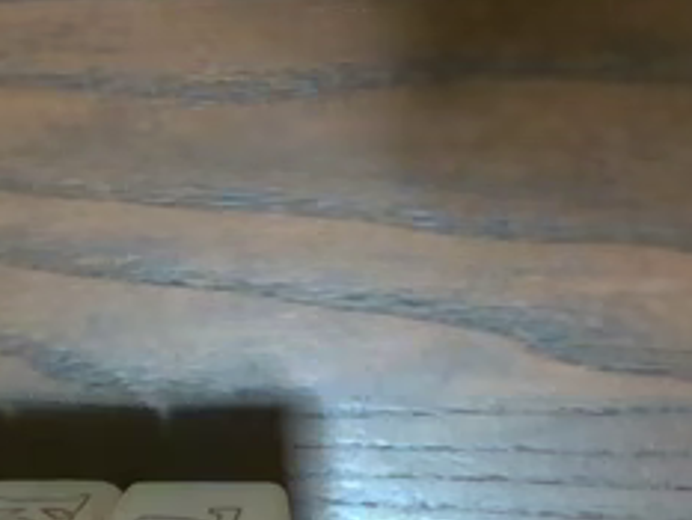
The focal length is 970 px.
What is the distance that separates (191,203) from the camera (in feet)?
0.535

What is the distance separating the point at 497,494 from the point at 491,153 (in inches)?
2.27

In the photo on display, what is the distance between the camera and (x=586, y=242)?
0.159 m

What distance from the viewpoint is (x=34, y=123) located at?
16.3 cm

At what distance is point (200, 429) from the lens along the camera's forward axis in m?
0.170

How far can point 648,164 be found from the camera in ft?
0.512

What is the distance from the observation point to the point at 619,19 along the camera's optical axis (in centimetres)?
15.3

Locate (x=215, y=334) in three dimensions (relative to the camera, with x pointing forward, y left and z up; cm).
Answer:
(16.7, 2.3, -1.3)

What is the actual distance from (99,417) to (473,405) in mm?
67

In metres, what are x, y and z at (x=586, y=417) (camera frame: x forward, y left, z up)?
(0.164, -0.039, -0.026)

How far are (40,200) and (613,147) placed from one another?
9.5 centimetres

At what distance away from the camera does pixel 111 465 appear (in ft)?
0.568

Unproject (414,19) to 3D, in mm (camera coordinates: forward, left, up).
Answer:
(155, -10, 37)

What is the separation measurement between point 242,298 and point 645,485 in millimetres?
74

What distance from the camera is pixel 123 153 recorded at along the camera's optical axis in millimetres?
163

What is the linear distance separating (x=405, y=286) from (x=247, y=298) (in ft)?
0.088

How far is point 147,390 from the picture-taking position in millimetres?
170

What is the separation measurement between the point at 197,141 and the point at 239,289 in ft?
0.086
